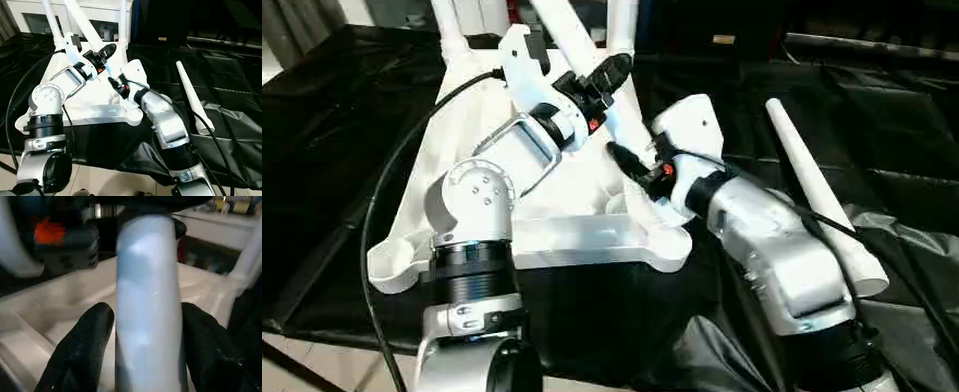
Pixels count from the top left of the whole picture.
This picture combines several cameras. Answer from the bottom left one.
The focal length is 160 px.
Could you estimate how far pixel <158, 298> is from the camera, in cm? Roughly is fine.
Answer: The depth is 9 centimeters.
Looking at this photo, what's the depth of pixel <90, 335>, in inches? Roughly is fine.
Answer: 3 inches.
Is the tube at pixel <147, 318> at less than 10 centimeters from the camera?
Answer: yes
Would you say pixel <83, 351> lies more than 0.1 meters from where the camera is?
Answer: no
